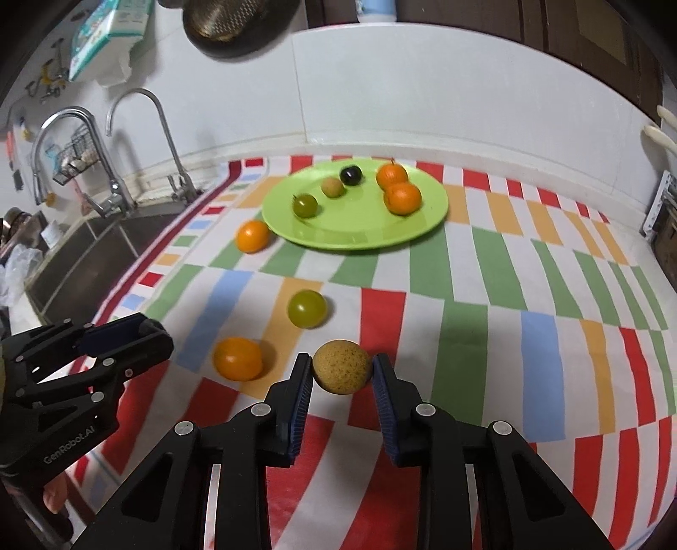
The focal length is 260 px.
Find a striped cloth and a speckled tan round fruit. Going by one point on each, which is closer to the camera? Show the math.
Striped cloth: pixel (518, 314), depth: about 18.0 cm
Speckled tan round fruit: pixel (342, 365), depth: about 10.8 cm
Depths: 10.8 < 18.0
Closer to the camera: speckled tan round fruit
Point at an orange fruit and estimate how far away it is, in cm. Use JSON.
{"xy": [236, 358], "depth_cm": 15.2}
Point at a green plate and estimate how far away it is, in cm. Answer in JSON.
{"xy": [356, 220], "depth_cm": 27.7}
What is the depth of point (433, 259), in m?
0.230
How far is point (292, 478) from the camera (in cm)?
12.1
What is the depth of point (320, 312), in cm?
18.4
